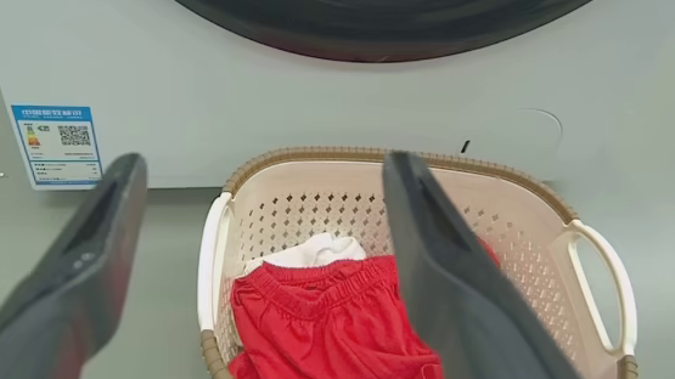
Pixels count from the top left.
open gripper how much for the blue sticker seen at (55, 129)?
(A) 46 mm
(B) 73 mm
B
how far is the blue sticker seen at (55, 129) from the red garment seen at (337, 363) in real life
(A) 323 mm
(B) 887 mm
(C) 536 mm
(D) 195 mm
A
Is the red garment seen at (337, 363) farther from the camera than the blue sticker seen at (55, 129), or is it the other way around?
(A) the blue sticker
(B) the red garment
A
